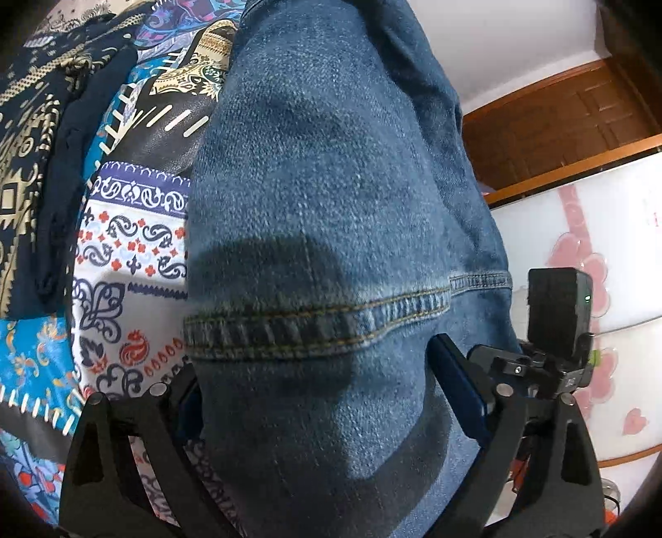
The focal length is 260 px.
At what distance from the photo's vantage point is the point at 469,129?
1550 millimetres

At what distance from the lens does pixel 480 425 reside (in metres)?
0.061

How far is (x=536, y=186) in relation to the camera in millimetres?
803

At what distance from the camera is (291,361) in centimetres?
6.6

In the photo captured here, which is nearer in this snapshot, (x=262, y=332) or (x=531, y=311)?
(x=262, y=332)

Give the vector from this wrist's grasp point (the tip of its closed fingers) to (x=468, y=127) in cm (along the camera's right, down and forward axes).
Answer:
(105.7, -111.5, 142.4)

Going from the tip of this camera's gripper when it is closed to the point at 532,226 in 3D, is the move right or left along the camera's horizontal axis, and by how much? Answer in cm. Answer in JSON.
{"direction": "right", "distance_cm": 89.2}

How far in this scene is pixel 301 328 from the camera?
0.067 meters

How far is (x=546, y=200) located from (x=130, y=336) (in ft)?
4.275

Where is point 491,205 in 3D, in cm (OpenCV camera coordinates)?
(76.0, -29.2, 101.9)

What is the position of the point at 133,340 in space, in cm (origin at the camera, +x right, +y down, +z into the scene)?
(-8.4, 3.1, 8.0)

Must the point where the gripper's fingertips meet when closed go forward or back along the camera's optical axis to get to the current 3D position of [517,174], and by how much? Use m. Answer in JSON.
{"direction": "forward", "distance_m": 1.180}

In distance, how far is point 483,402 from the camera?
0.065 m

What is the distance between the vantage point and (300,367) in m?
0.067

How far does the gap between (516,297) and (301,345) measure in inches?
38.57

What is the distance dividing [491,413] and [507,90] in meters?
2.214

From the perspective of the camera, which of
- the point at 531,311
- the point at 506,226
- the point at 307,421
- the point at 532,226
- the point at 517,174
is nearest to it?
the point at 307,421

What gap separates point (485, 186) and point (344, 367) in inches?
69.15

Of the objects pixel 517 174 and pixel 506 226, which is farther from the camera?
pixel 517 174

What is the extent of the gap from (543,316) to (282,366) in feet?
0.721

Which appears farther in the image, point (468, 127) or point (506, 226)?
point (468, 127)

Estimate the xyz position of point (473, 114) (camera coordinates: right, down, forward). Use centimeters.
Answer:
(110.3, -118.7, 149.6)

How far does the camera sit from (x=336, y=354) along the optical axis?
0.222 feet

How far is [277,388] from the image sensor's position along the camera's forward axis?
6.7 cm

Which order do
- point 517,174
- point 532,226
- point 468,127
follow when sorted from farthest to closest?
point 468,127
point 517,174
point 532,226

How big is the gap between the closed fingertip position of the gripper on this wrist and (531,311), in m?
0.184
